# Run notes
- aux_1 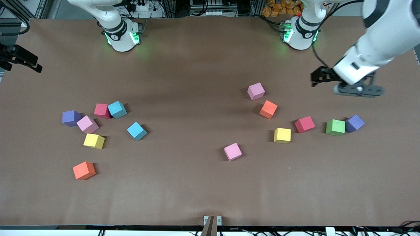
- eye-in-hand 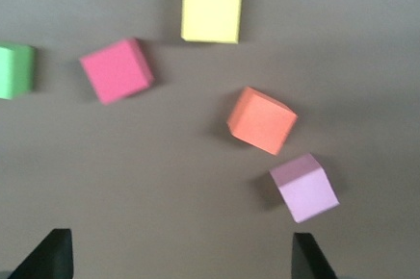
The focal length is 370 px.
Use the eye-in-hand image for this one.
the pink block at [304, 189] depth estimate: 49.5 cm
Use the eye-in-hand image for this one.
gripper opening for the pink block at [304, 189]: 6.5 cm
